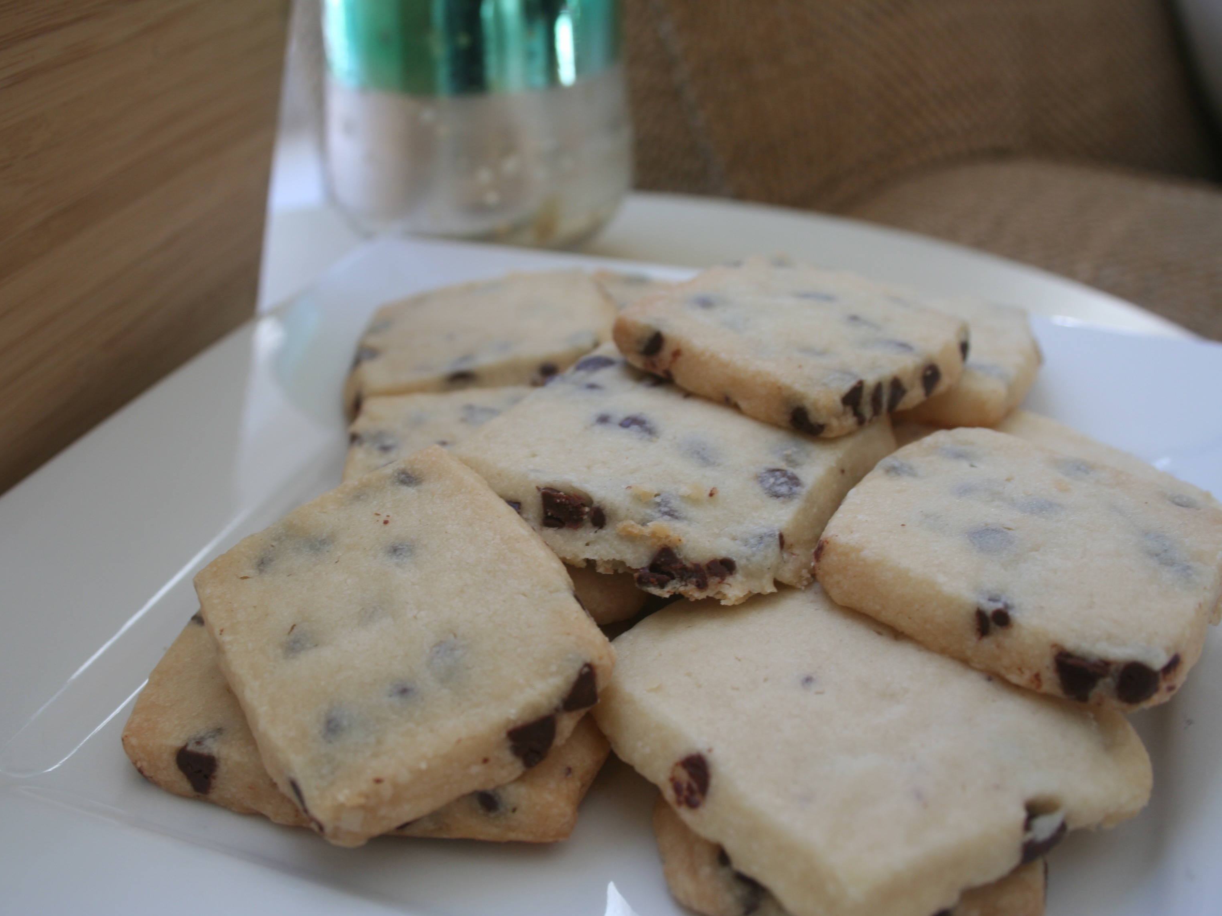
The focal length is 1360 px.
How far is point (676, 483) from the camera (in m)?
0.200
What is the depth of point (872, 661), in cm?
18.1
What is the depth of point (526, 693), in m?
0.169
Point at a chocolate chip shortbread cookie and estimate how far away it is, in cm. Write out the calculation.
Pixel: (234, 774)
Endpoints: (130, 720), (576, 807)
Span in the image = √((576 - 130)² + (807 - 720)²) = 454 px
True span ≈ 6.0 cm
Depth = focal length · true span / span in the image = 1360 · 6.0 / 454 = 18.0 cm
